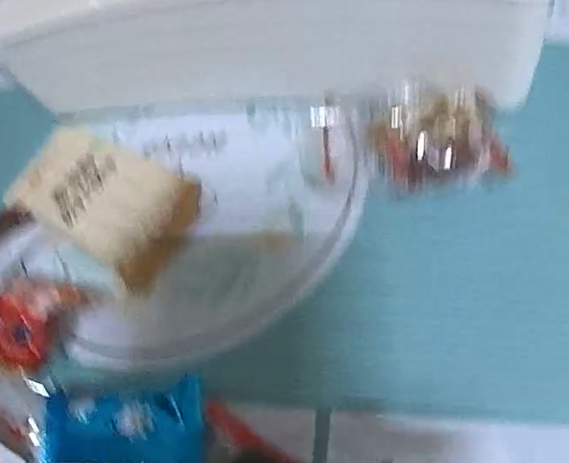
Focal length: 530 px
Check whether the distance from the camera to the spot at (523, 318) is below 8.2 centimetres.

no

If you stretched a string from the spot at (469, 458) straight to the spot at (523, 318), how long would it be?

roughly 61 millimetres

